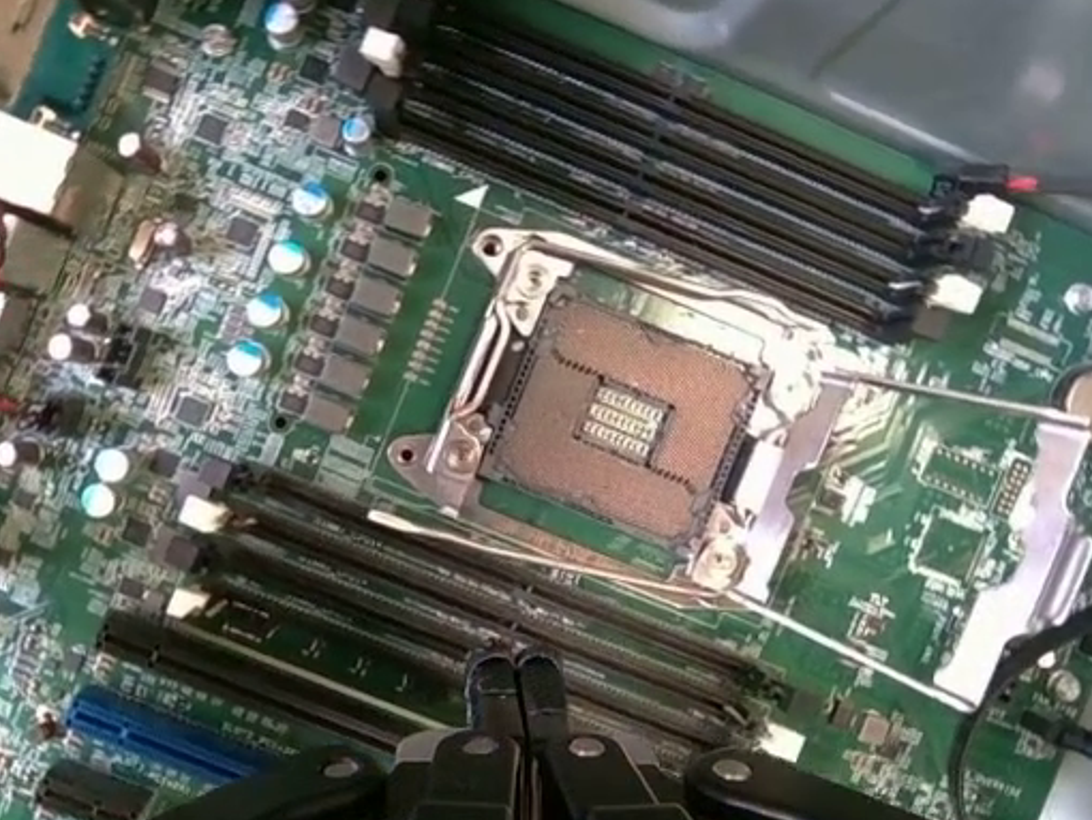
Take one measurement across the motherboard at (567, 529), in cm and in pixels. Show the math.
Actual size ≈ 21.0 cm
Opposite edges: (17, 414), (1035, 627)
Size in the image = √((1035 - 17)² + (627 - 414)²) = 1040 px
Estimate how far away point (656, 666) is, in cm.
21.3
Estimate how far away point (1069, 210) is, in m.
0.209
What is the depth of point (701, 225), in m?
0.213
